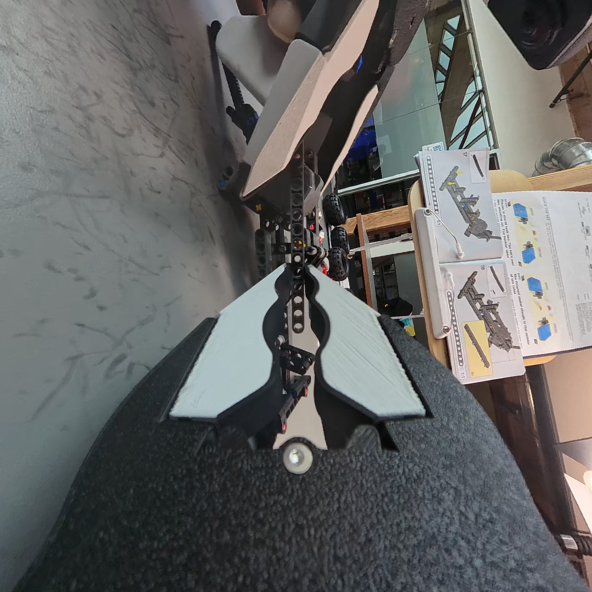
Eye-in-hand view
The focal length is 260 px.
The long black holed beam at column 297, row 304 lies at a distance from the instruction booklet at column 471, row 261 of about 0.407 metres.
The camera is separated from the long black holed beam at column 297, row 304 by 0.147 metres.
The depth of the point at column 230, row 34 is 0.117 metres.
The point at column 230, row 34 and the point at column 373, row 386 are 0.160 metres apart.
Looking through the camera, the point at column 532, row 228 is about 0.442 metres away.
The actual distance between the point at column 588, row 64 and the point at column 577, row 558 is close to 4.723 metres.
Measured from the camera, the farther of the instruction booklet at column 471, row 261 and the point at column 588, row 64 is the point at column 588, row 64.
